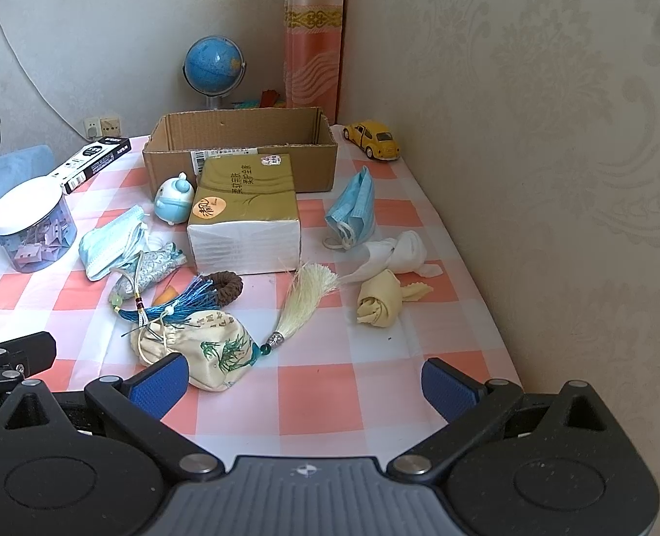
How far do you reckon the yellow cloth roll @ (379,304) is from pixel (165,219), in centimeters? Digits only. 24.5
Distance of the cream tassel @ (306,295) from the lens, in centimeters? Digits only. 30.4
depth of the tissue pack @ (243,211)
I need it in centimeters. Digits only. 29.7
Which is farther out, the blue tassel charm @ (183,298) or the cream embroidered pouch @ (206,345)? blue tassel charm
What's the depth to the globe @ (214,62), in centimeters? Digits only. 99.5
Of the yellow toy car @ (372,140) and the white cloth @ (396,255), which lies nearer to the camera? white cloth
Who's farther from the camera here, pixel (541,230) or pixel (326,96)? pixel (326,96)
